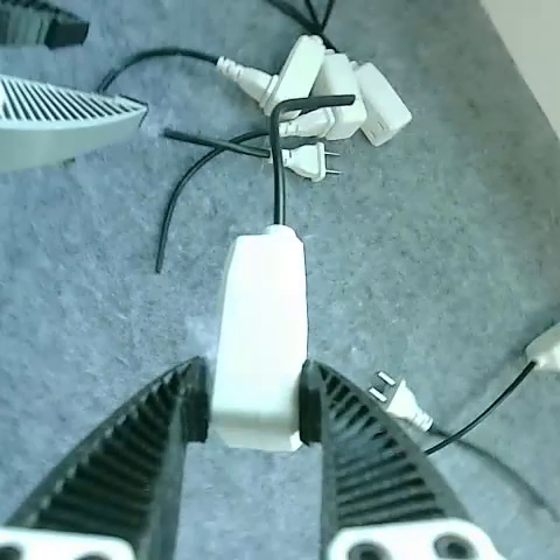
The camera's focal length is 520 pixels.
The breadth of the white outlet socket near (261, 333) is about 0.9 inches.
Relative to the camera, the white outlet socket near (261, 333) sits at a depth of 5.5 inches.
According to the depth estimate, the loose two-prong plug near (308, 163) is 13.3 inches from the camera.
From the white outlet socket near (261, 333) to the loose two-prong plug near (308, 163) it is 8.6 inches.
